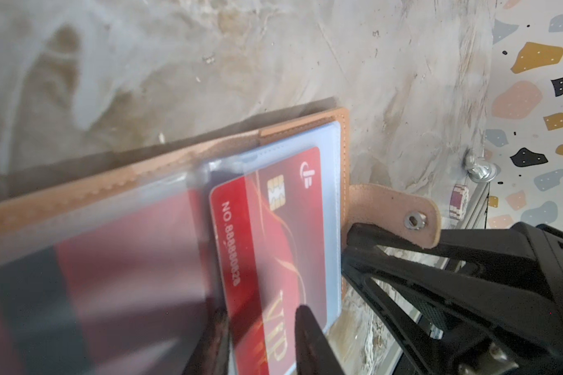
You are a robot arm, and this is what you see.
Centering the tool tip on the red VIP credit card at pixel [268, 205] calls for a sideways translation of 2 mm to the right.
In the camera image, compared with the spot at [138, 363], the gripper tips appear higher.
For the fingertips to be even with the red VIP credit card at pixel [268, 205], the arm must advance 17 mm.
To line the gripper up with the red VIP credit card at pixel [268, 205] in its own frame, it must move 33 mm up.
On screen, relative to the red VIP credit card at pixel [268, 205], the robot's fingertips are lower.
